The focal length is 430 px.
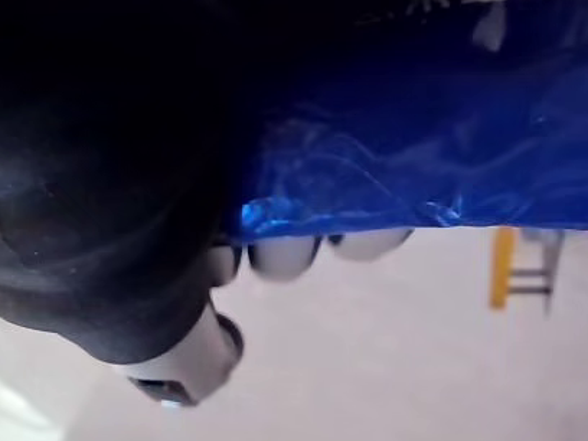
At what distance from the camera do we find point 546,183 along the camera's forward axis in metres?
0.077

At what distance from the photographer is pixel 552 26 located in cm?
7.3

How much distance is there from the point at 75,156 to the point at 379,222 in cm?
5.2

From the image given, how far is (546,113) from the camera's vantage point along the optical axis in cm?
7.5

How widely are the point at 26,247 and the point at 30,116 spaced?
19 mm

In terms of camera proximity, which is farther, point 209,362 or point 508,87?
point 209,362

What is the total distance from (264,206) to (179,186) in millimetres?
18

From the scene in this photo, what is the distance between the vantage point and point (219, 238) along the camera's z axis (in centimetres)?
8.5

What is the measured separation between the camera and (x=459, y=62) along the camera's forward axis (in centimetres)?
7.5

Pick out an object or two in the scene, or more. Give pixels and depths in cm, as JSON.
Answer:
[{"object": "blue tube", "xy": [471, 153], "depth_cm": 7.6}]

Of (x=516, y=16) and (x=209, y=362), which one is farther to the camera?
(x=209, y=362)

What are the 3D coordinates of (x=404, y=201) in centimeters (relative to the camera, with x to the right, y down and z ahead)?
(1.9, -0.3, 8.0)

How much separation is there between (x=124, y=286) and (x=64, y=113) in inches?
1.16

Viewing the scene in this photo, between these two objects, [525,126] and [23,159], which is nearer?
[23,159]

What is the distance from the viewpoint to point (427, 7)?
7.6 centimetres

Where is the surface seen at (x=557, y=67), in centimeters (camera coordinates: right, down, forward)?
(3.8, -2.2, 7.4)

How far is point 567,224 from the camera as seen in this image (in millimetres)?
82

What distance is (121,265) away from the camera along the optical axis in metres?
0.066
